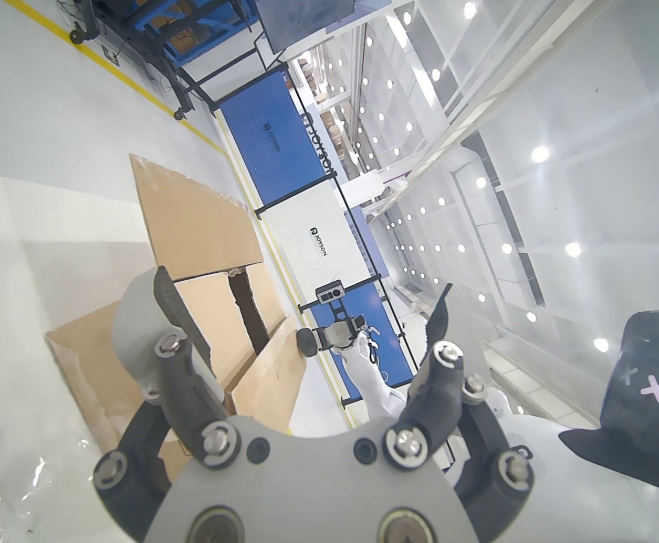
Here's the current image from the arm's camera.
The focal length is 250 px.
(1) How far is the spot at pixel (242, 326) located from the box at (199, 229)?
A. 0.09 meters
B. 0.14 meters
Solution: B
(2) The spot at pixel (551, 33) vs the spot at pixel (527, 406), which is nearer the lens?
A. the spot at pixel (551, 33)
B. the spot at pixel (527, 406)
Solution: A
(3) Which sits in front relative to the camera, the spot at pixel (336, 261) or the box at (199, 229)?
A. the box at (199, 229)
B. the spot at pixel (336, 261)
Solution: A
